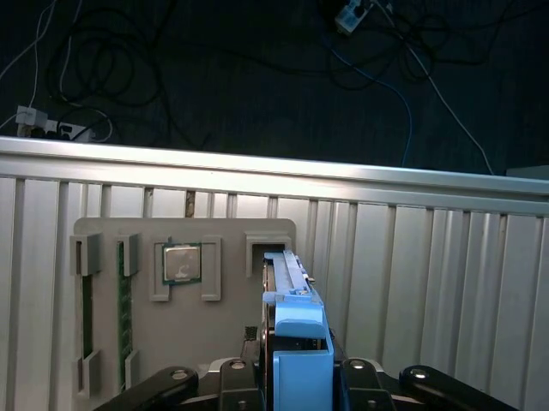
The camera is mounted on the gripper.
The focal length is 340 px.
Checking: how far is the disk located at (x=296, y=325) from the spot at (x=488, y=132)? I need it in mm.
1354 mm.
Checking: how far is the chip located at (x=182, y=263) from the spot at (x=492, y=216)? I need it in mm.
313 mm.
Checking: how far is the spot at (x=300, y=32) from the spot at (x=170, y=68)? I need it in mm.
453 mm.
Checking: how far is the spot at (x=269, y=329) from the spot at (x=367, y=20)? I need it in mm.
1279 mm.
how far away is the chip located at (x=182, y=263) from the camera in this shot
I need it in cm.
31.0 cm.
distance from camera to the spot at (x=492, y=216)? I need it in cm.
34.4 cm.
